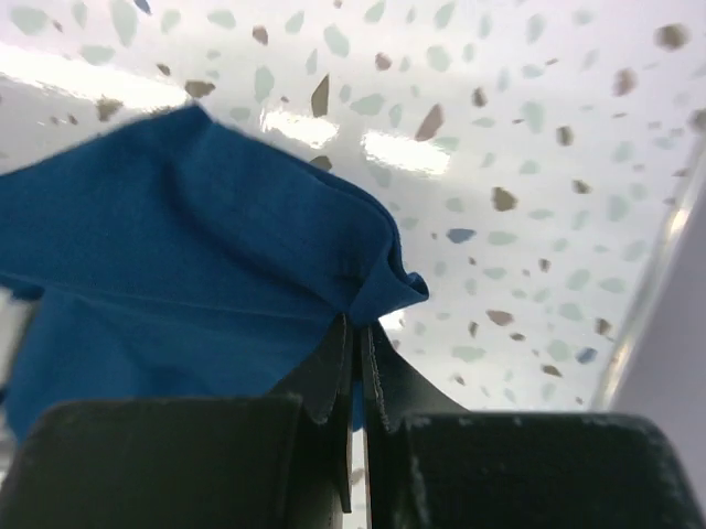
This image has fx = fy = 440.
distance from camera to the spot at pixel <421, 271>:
13 in
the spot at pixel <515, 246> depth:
12 in
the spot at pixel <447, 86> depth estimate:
11 in
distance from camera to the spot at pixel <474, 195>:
12 in
